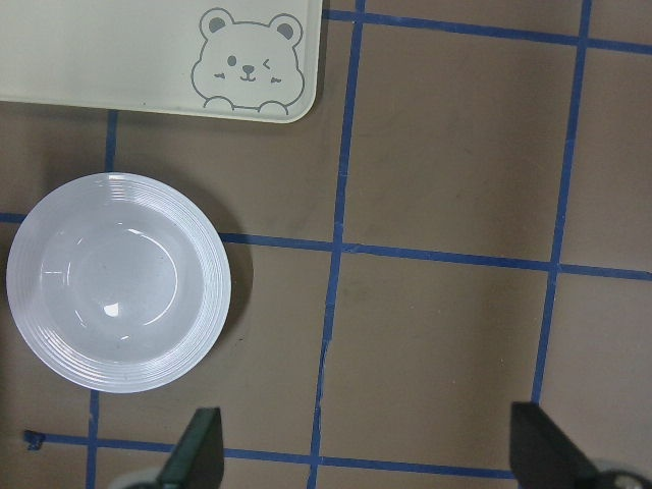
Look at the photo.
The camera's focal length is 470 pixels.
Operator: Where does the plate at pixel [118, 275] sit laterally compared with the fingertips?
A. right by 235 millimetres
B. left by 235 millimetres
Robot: B.
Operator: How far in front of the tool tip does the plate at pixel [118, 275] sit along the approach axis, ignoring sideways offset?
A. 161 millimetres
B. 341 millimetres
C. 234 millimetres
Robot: B.
